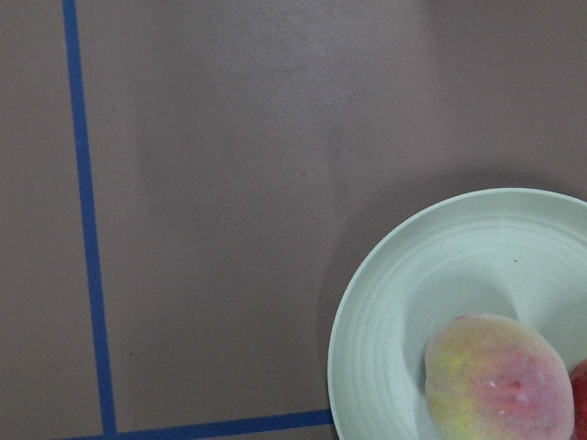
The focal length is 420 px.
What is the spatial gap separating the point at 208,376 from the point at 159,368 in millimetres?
35

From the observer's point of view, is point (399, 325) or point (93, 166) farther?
point (93, 166)

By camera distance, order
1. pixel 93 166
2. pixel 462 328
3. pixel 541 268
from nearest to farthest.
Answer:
pixel 462 328
pixel 541 268
pixel 93 166

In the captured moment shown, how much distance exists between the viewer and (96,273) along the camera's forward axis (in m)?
0.301

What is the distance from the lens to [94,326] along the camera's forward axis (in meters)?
0.299

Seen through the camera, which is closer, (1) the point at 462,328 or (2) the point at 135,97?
(1) the point at 462,328

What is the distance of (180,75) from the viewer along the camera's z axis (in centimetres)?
30.6

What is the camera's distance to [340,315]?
0.849 feet

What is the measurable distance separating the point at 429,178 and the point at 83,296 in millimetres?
258

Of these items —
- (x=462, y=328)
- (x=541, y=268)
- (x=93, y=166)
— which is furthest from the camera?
(x=93, y=166)

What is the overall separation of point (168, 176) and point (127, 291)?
0.087m

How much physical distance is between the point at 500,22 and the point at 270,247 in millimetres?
227

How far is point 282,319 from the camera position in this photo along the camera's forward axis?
0.962ft

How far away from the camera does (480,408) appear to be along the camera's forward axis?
0.214 meters

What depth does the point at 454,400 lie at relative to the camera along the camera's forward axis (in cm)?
22.3

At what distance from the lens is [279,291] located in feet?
0.965

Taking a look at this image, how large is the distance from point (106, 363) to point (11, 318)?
77 millimetres

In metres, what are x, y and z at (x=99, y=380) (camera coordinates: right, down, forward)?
(-0.137, 0.114, 0.297)

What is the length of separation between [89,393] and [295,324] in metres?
0.154

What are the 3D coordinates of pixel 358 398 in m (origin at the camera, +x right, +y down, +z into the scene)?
(0.042, 0.116, 0.273)

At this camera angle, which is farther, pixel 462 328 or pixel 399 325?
pixel 399 325

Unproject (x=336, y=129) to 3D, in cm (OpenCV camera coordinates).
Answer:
(3.0, -6.3, 29.8)

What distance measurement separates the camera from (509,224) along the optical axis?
0.911ft
